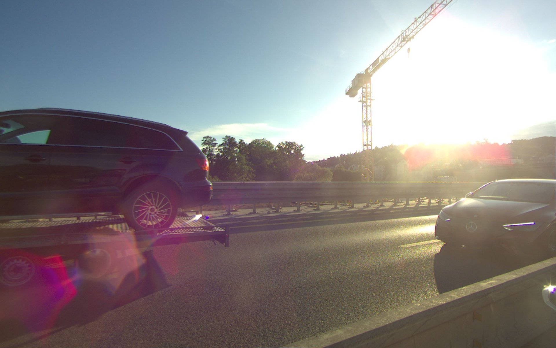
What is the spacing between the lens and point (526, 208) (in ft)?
18.9

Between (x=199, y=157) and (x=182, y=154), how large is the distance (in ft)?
0.92

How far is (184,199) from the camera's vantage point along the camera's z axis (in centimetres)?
457

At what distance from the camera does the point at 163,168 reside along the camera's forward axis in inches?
176

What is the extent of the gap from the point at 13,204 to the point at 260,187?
3540mm

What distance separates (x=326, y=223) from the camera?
8.77 metres

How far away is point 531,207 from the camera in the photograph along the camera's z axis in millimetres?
5663

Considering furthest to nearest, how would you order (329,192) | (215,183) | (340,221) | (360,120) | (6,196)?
(360,120) → (329,192) → (340,221) → (215,183) → (6,196)

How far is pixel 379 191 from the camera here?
13771 mm

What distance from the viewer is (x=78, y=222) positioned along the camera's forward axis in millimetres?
4834

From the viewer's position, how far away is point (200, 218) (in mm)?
5614

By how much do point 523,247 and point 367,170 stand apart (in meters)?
65.8

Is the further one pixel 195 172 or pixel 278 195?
pixel 278 195

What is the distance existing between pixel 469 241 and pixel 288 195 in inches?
244

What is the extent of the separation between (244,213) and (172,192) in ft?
7.63

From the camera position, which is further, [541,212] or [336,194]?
[336,194]

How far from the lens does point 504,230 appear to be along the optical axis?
5.65m

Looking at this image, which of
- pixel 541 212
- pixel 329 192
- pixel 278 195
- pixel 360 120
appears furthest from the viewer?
pixel 360 120

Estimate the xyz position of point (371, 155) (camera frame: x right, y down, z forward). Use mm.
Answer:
(21962, -4780, 68718)

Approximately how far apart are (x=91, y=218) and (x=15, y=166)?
5.80 ft

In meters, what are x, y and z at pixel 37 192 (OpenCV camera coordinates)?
(-3.14, 0.20, 3.68)

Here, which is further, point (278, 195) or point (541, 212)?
point (278, 195)

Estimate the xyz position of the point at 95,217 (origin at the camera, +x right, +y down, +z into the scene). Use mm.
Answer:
(-3414, 734, 5267)
